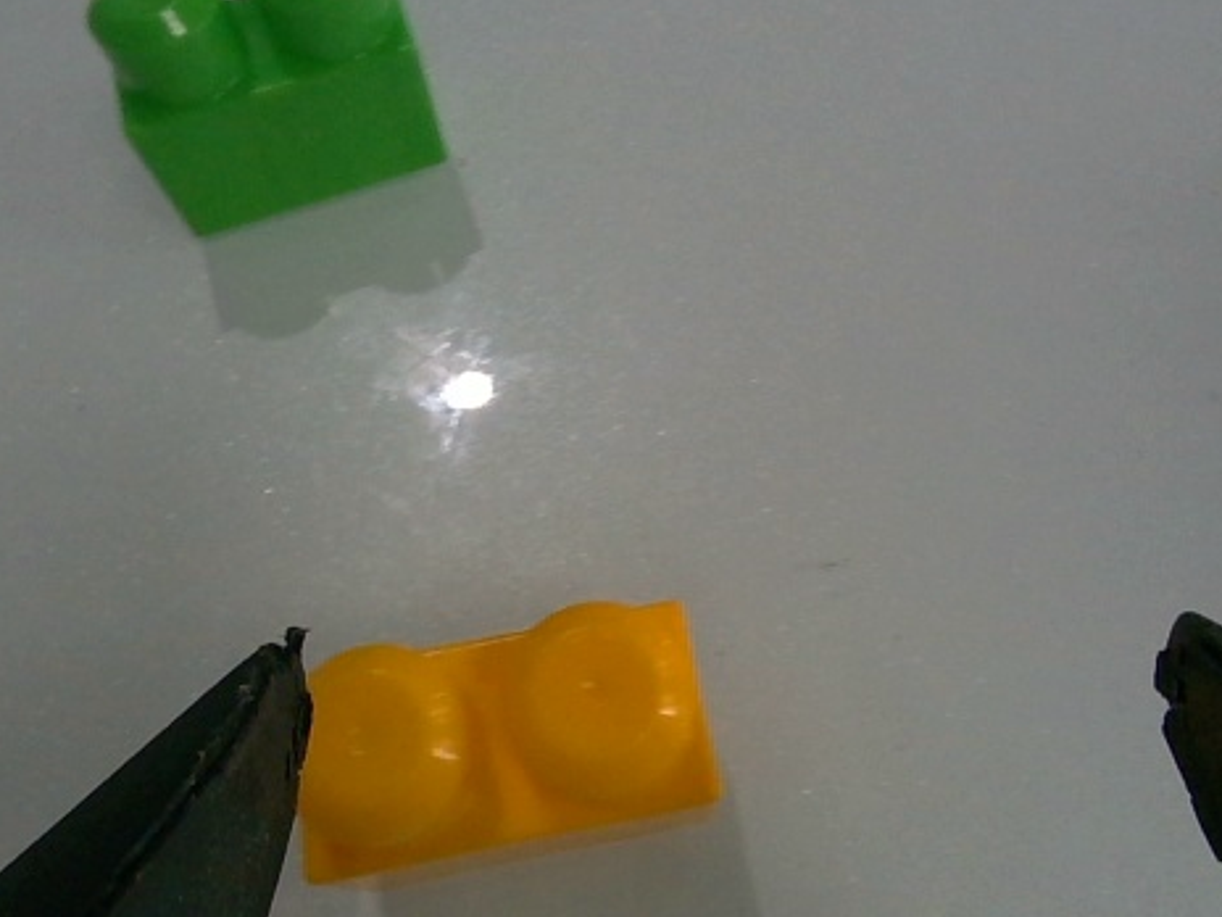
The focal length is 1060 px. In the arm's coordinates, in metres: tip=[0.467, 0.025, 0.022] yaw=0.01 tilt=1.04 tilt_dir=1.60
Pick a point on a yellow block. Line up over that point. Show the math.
Yellow block: pixel (509, 741)
Spot straight below the gripper: (679, 735)
Error right in the image: about -0.024 m
Error up in the image: about 0.000 m
Image right, in the arm's axes = (cos(yaw), sin(yaw)) = (cos(0.01), sin(0.01)) = (1.000, 0.010)
Image up, in the arm's axes = (-sin(yaw), cos(yaw)) = (-0.010, 1.000)
Move = error right * image right + error up * image up = -0.024 * (1.000, 0.010) + 0.000 * (-0.010, 1.000) = (-0.024, 0.000) m
Goal = tip + move = (0.467, 0.025) + (-0.024, 0.000) = (0.443, 0.025) m
Length of the move = sqrt((-0.024)^2 + 0.000^2) = 0.024 m
Lined up already (within 0.02 m)? 0.024 >= 0.02, so no
